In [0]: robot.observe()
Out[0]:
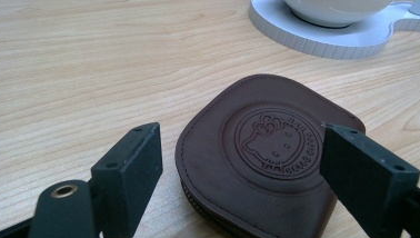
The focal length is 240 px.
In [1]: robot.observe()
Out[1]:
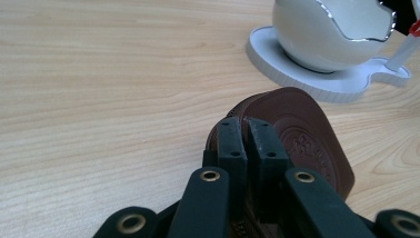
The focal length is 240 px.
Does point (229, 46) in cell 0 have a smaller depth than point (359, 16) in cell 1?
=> yes
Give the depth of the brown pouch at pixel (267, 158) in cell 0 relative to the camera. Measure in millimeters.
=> approximately 125 millimeters
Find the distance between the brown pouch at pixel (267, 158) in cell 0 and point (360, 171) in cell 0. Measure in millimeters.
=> approximately 54 millimeters
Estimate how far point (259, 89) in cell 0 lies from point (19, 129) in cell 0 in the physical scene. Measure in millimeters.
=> approximately 158 millimeters
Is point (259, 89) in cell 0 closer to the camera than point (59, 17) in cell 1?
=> yes
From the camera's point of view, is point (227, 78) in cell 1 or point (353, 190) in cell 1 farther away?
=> point (227, 78) in cell 1
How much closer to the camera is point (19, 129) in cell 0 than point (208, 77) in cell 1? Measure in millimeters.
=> 101 millimeters
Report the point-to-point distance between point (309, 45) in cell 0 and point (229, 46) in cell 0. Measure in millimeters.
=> approximately 81 millimeters
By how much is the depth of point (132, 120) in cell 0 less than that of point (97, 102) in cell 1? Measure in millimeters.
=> 29 millimeters
